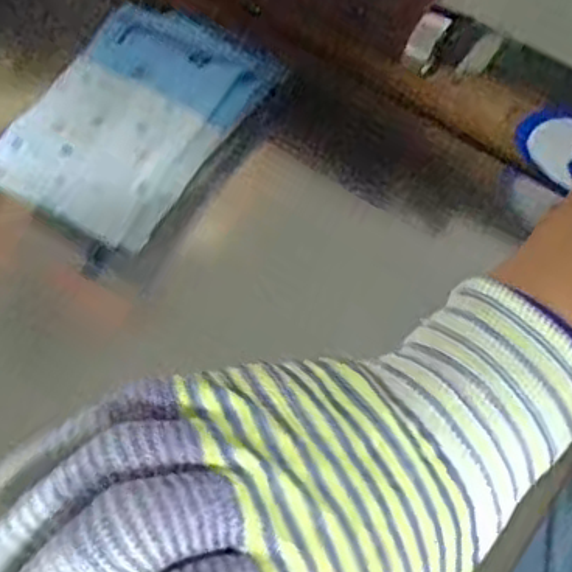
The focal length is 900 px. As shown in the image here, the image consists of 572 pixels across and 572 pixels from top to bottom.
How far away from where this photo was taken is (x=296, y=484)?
21.2cm

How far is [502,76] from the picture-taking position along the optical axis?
1.473 ft

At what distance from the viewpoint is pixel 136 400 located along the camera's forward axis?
22.9 centimetres

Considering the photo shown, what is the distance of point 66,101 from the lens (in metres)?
0.47

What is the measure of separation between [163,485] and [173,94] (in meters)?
0.30

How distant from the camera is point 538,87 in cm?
44.4

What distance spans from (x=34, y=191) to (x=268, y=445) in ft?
0.90

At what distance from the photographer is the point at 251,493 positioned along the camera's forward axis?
20.9 centimetres

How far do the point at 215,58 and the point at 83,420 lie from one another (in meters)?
0.30

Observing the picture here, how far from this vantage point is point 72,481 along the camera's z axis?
0.21 m

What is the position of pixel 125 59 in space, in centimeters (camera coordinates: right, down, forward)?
(-8.2, -11.7, 47.5)

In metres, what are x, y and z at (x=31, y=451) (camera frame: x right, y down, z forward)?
(-0.063, 0.042, 0.230)

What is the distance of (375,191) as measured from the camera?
564mm

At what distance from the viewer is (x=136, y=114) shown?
46.3cm

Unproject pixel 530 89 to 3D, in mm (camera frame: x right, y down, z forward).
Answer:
(123, -98, 447)
